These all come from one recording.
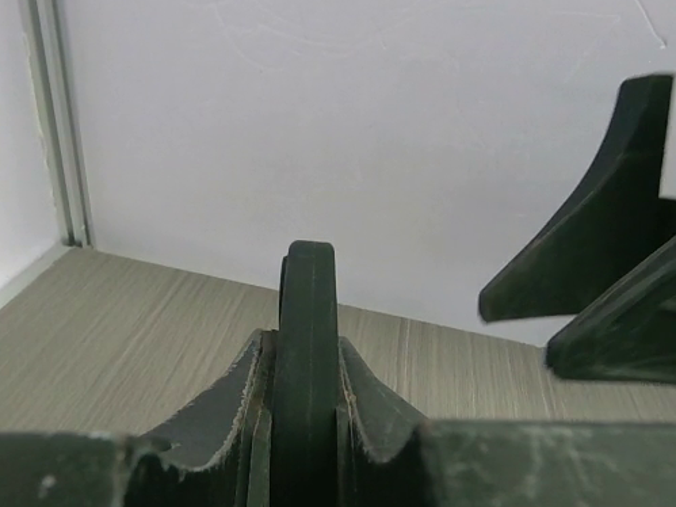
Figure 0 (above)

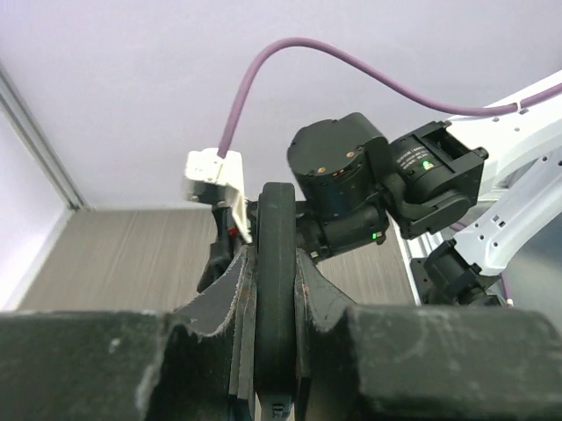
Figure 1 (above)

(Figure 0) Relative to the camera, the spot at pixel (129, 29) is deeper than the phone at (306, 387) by 17.9 inches.
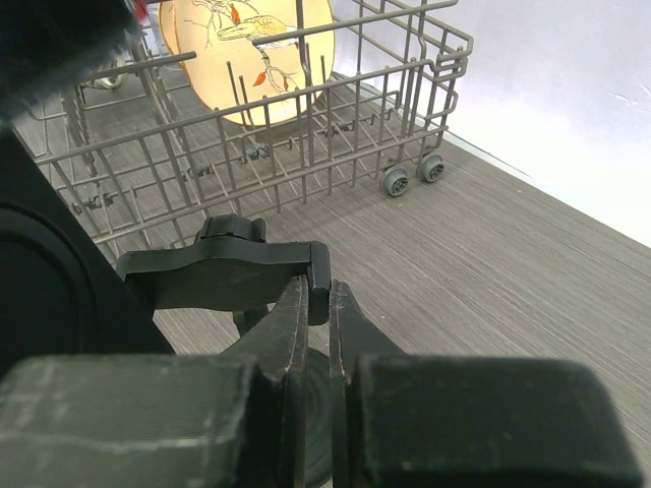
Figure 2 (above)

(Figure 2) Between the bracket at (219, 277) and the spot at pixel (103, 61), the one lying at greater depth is the bracket at (219, 277).
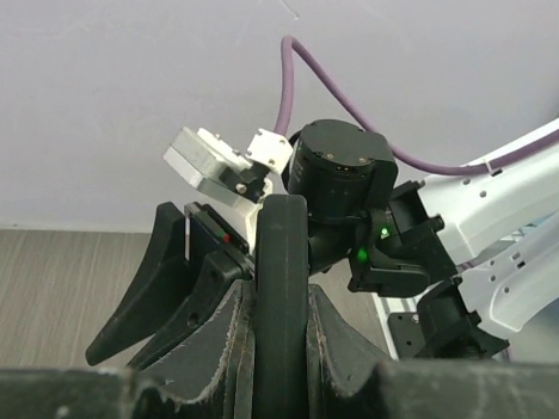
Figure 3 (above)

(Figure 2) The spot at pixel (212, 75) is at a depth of 18.5 inches.
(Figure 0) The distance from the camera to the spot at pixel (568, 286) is 9.0 inches.
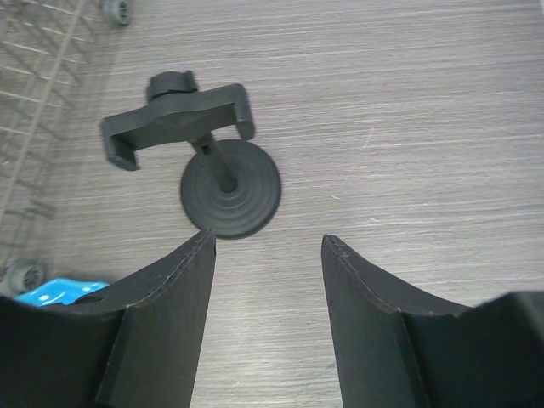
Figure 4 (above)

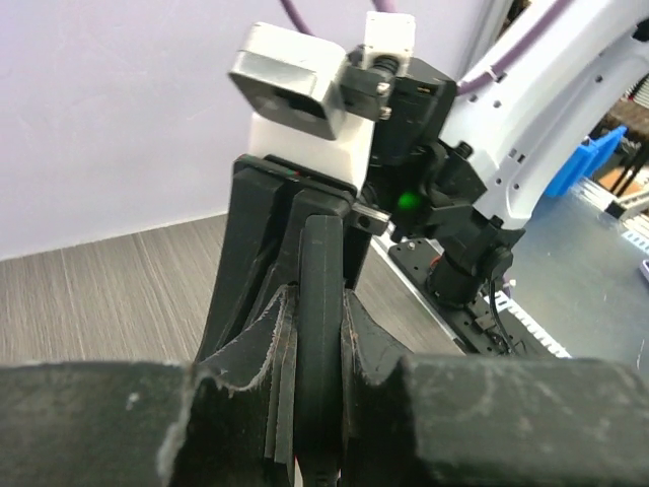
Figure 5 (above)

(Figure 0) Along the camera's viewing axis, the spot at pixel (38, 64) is 22.3 inches out.
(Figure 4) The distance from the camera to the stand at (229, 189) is 13.6 inches.
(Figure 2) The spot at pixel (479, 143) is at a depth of 21.7 inches.
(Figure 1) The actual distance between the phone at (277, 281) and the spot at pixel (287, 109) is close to 23.2 inches.
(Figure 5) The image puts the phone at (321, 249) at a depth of 4.9 inches.
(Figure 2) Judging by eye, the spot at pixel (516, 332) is 13.7 inches from the camera.
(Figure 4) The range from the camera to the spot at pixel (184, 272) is 4.0 inches.
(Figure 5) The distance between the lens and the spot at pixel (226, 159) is 22.9 inches.
